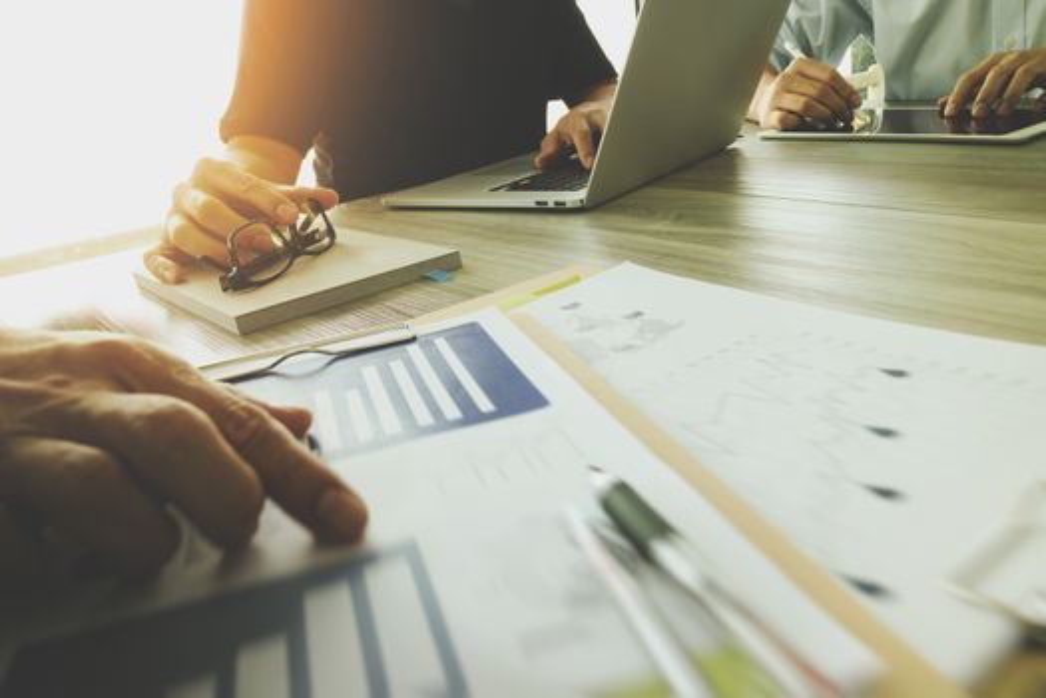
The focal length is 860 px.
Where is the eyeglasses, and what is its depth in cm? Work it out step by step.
Location: (273, 248)
Edges: (218, 278), (329, 222)
Size in the image = sqrt((329 - 218)**2 + (278 - 222)**2) = 124 px
True size ~ 10.0 cm
Depth = focal length * true size / size in the image = 860 * 10.0 / 124 = 69.4 cm
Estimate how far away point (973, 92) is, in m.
0.88
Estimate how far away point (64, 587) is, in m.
0.35
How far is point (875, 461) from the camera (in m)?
0.37
